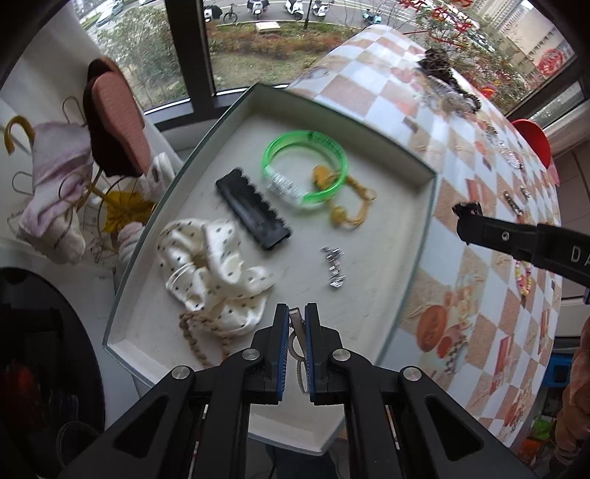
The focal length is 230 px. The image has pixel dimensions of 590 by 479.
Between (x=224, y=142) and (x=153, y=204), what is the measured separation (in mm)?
579

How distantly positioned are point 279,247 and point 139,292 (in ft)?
0.444

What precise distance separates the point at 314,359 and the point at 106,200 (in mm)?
797

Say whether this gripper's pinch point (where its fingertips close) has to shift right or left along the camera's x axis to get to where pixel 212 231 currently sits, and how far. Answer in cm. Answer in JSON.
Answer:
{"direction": "left", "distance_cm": 5.5}

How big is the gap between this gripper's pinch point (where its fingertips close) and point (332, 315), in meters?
0.067

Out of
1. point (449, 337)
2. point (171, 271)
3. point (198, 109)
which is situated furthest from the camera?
point (198, 109)

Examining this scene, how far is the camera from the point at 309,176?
0.206 m

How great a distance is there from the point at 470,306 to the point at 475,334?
0.134ft

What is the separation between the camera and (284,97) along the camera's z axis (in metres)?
0.191

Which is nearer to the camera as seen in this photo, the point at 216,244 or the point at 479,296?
the point at 216,244

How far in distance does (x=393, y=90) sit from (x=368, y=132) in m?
0.160

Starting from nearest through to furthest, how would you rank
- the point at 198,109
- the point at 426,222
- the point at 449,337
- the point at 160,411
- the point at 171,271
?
the point at 160,411 < the point at 171,271 < the point at 426,222 < the point at 449,337 < the point at 198,109

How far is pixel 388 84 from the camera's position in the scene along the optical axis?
260 millimetres

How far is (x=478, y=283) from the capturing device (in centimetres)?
22.4

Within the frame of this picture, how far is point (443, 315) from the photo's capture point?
209 millimetres

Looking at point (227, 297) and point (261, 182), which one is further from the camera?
point (261, 182)

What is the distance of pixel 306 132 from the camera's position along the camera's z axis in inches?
7.74

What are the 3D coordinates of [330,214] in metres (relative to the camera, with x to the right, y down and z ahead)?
(0.029, -0.033, 0.202)

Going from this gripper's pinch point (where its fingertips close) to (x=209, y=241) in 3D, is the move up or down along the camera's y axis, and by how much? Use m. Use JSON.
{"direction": "up", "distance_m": 0.041}

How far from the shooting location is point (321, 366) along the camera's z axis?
0.235 feet

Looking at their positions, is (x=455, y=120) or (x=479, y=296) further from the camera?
(x=455, y=120)

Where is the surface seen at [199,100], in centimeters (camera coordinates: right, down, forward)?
(-31.9, -49.5, 57.1)

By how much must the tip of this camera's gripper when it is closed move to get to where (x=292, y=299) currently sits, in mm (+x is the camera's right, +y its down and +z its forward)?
(-4, 4, 54)

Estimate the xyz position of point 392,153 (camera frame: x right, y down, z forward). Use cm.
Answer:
(9.7, -10.1, 20.3)

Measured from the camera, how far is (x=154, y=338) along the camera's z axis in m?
0.165

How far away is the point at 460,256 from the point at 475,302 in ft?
0.214

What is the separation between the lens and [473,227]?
0.111m
